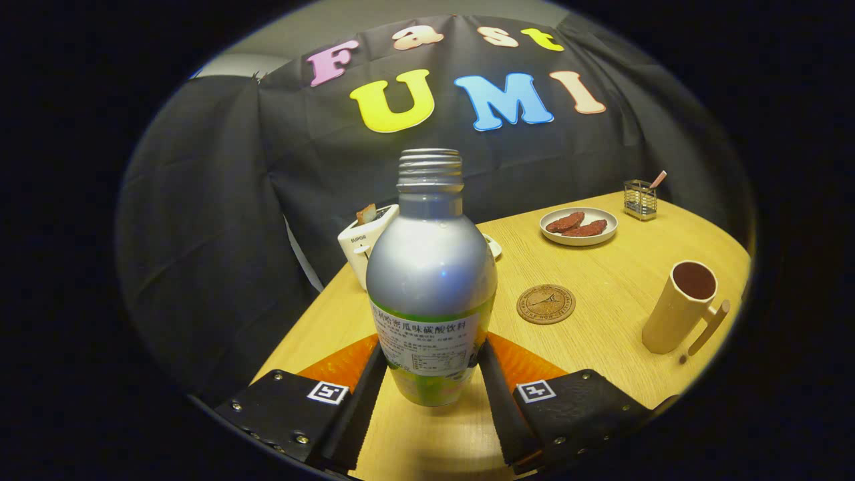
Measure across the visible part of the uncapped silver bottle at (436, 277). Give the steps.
Physical size ≈ 5.7 cm
Opposite edges: (366, 277), (497, 277)
Size in the image = 497 − 366 = 131 px
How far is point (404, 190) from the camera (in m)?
0.084
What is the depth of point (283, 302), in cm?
66.5
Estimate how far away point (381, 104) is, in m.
0.621
